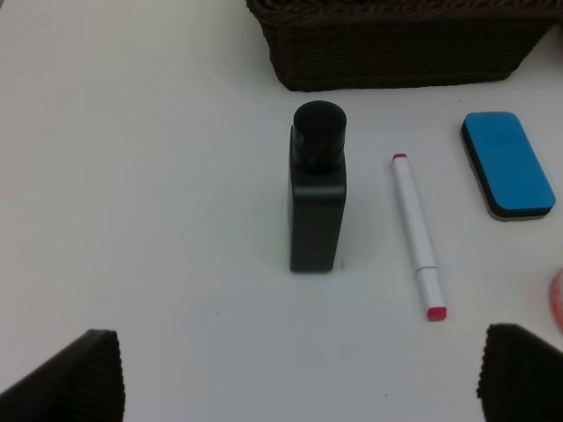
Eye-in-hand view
Question: Taking depth into account, what's the distance between the surface at (323, 185) and the marker at (415, 236)?
a. 0.124 metres
b. 0.062 metres
c. 0.088 metres
Answer: a

Question: Which sits closer to the camera, the marker at (415, 236) or the pump bottle at (317, 200), in this frame?
a. the pump bottle
b. the marker
Answer: a

Question: What depth would a depth sensor at the camera report for the surface at (343, 403)?
a. 0.554 metres
b. 0.358 metres
Answer: b

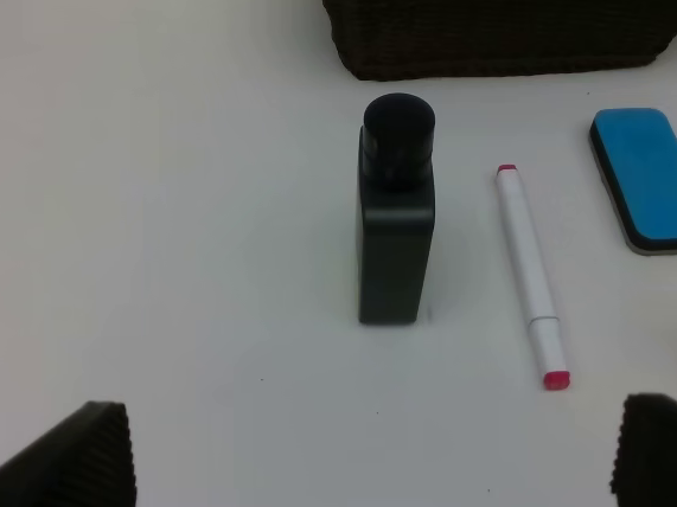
Question: Taking depth into account, what's the distance between the pump bottle at (395, 228) and the marker at (531, 275)?
a. 0.191 metres
b. 0.081 metres
c. 0.124 metres
d. 0.053 metres
Answer: c

Question: Which sits closer to the camera, the marker at (531, 275) or the surface at (363, 107), in this frame?
a. the surface at (363, 107)
b. the marker at (531, 275)
Answer: b

Question: What depth would a depth sensor at the camera report for the pump bottle at (395, 228)?
a. 0.333 metres
b. 0.217 metres
Answer: a

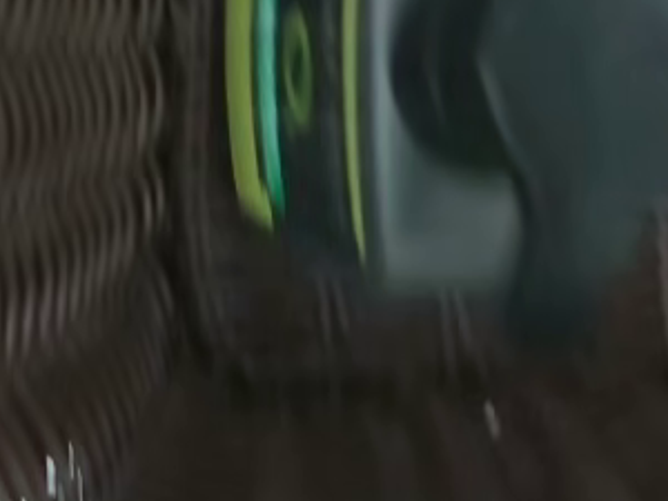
Question: Taking depth into account, what's the distance between the surface at (128, 43) and the surface at (397, 446)?
a. 0.166 metres
b. 0.088 metres
Answer: b

Question: Which sits closer to the camera, the surface at (397, 446) or the dark green pump bottle at (533, 112), in this frame?
a. the dark green pump bottle at (533, 112)
b. the surface at (397, 446)
Answer: a

Question: What depth would a depth sensor at the camera report for the surface at (128, 43)?
a. 0.427 metres
b. 0.144 metres
c. 0.248 metres
d. 0.084 metres
Answer: c

